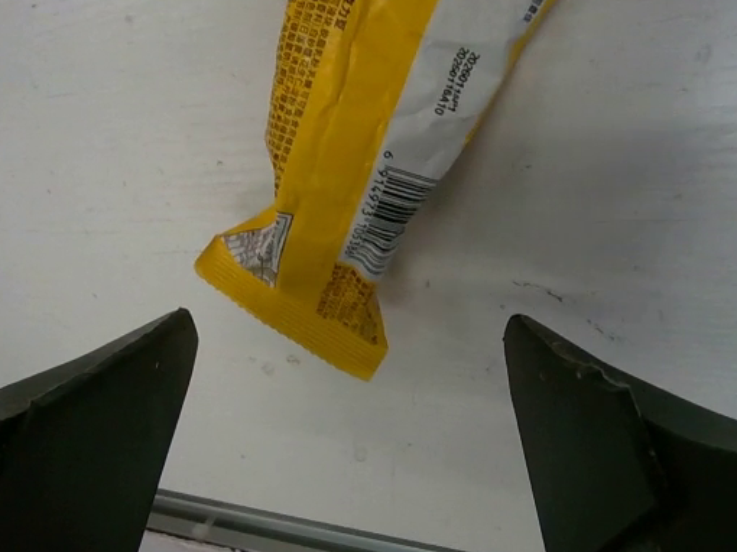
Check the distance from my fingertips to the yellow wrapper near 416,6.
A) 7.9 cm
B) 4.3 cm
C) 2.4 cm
A) 7.9 cm

